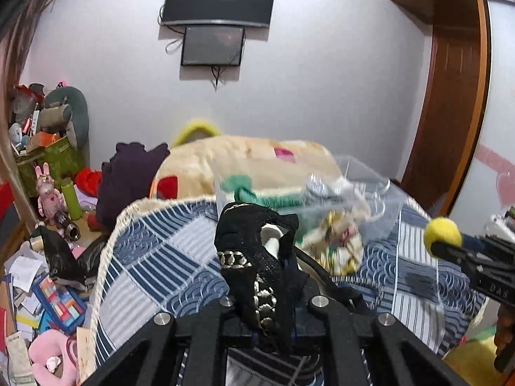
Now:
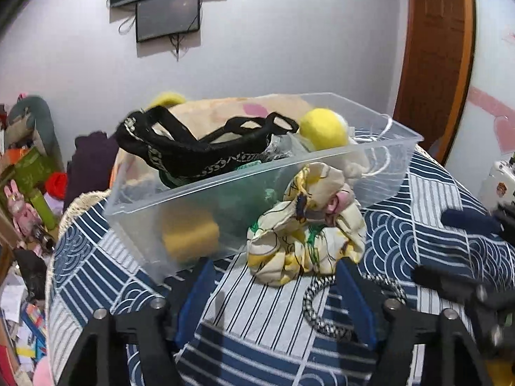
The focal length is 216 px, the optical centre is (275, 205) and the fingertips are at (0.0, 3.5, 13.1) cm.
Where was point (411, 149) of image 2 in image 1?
[401, 206]
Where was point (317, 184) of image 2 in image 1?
[338, 222]
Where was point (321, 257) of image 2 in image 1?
[335, 265]
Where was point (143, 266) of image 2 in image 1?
[214, 259]
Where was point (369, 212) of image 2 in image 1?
[367, 244]
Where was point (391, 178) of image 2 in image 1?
[385, 224]
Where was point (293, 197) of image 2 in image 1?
[324, 228]
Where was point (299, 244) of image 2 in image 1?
[323, 255]
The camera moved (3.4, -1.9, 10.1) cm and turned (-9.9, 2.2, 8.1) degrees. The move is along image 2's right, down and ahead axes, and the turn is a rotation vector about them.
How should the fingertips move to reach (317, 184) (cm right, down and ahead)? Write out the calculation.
In image 1: (338, 222)
Lens distortion: too large to triangulate
Estimated depth ≈ 13.1 cm
Right of the camera = (x - centre x) × depth / focal length = (317 - 275) × 13.1 / 216 = 2.5 cm
Down from the camera = (y - centre y) × depth / focal length = (184 - 205) × 13.1 / 216 = -1.3 cm
Offset = (right, down, depth) - fingertips = (2.5, -1.3, 13.1) - (0.0, 3.5, 13.1) = (2.5, -4.8, 0.0) cm
Would closing now pinch that exact spot? no
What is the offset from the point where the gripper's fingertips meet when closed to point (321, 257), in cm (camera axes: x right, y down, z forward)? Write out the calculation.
In image 1: (335, 265)
Lens distortion: small
Without the rotation = (335, 265) rotated by (9.9, -2.2, -8.1) degrees = (330, 218)
Shift in y = 218 - 257 = -39 px
Pixels from centre = 218 - 205 = 13 px
Depth = (focal length × move down - pixels from centre × move ahead) / shift = (216 × (-1.9) - 13 × 10.1) / (-39) = (-410.4 - 131.3) / (-39) = -541.7 / (-39) = 13.9 cm
Right of the camera ≈ 3.1 cm
Down from the camera ≈ 3.5 cm
Offset = (right, down, depth) - fingertips = (3.1, 3.5, 13.9) - (0.0, 3.5, 13.1) = (3.1, 0.0, 0.8) cm
Would closing now pinch that exact spot? maybe
